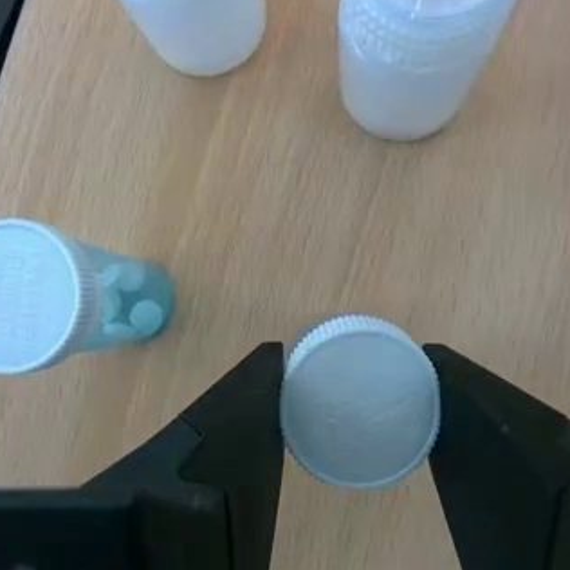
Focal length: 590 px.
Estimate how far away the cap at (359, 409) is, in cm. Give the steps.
Actual size ~ 2.5 cm
Edge pixels: (359, 316), (359, 487)
Apparent size = 487 - 316 = 171 px
Distance from the camera = focal length * actual size / apparent size = 590 * 2.5 / 171 = 8.6 cm
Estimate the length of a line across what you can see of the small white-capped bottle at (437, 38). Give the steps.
Actual size ~ 2.9 cm
Edge pixels: (340, 38), (496, 38)
Apparent size = 496 - 340 = 156 px
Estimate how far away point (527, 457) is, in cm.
6.5
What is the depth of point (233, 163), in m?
0.145
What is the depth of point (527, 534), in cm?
6.5
